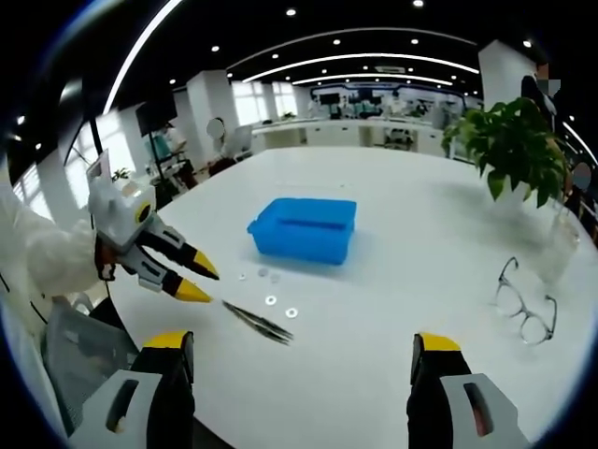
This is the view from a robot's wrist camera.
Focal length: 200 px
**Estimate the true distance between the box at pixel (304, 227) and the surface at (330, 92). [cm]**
610.6 cm

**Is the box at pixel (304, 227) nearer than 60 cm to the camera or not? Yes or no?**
yes

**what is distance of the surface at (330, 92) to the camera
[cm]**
460.0 cm

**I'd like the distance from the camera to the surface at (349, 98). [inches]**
169.8 in

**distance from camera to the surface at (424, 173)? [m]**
0.571 m

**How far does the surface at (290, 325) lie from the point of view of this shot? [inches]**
9.0 in

